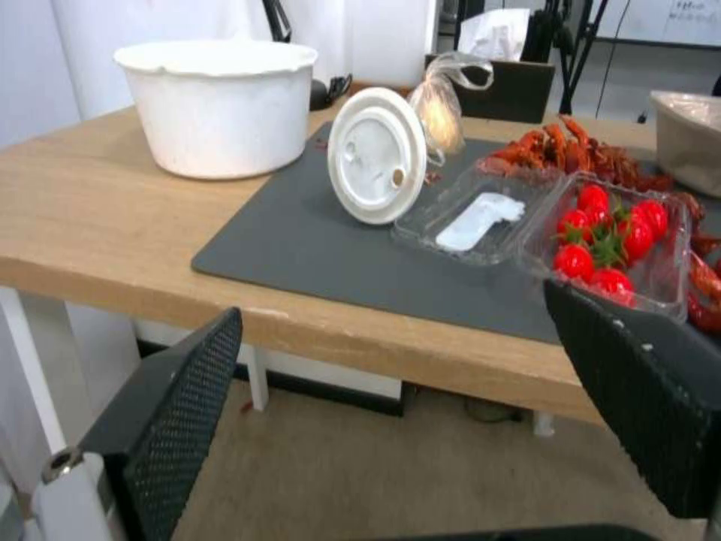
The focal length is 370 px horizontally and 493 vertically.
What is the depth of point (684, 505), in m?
0.070
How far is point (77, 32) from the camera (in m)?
0.908
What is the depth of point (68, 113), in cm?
87.8
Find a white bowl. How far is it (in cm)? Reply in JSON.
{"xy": [221, 106], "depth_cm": 36.9}
